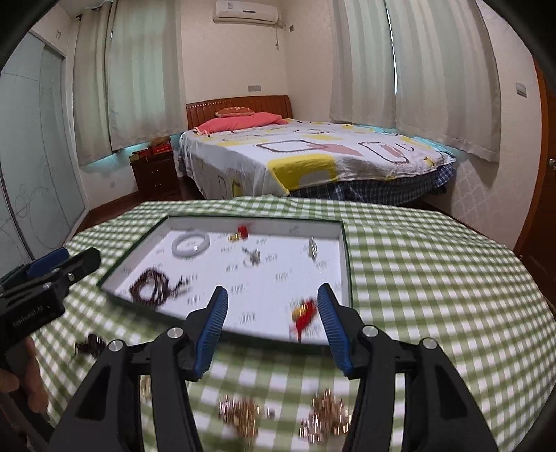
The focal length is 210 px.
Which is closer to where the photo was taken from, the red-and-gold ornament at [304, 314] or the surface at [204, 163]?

red-and-gold ornament at [304, 314]

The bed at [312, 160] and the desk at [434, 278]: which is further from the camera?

bed

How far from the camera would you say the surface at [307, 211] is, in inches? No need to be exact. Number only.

18

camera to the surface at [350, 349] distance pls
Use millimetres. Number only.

69

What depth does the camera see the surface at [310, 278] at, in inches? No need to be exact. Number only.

11

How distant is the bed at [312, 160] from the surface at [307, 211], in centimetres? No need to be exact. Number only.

19

